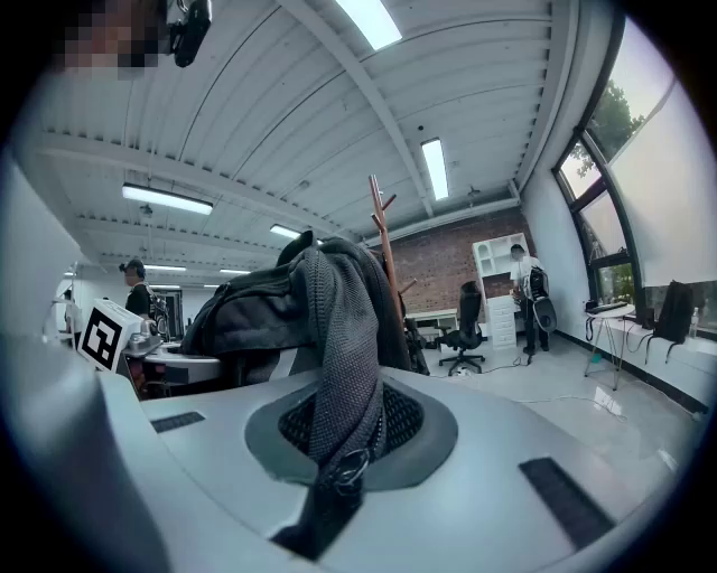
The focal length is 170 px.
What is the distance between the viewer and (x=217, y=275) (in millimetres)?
4697

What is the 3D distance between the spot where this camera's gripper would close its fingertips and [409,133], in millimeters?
2330

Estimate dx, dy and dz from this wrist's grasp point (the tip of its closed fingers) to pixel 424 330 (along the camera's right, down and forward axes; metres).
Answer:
(1.348, 0.913, 3.182)

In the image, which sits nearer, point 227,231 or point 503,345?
point 503,345

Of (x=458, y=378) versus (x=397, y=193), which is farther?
(x=397, y=193)

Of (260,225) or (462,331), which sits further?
(260,225)

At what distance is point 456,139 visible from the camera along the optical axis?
5.056 feet

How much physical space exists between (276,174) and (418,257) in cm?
307.4

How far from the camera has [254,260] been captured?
4706 mm

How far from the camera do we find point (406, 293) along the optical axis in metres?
3.69

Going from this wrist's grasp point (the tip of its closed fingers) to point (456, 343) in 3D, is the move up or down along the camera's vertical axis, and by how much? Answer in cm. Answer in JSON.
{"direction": "down", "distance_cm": 71.1}

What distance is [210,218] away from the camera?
2.32 meters

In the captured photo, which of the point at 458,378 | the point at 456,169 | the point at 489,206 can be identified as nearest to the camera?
the point at 458,378

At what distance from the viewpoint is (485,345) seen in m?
2.56

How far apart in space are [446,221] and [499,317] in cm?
205.4

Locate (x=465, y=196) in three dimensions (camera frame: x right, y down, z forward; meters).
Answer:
(2.079, -1.709, 2.768)

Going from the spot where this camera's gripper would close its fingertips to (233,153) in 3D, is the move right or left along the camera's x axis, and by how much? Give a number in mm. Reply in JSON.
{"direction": "left", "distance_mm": 1395}

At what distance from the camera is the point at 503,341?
88.37 inches

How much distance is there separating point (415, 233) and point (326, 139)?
2714 mm

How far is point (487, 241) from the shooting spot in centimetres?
266.4

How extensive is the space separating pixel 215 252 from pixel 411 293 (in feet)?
16.49

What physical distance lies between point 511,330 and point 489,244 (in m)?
1.58

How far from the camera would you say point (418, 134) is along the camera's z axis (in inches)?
59.92

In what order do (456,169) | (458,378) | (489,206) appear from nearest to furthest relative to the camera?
(458,378) → (456,169) → (489,206)

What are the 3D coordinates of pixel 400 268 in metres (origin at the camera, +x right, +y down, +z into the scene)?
(0.950, -0.361, 3.779)

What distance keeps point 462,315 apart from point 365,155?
2.32 m

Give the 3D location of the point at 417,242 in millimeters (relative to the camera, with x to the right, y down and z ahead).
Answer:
(1306, -930, 3609)
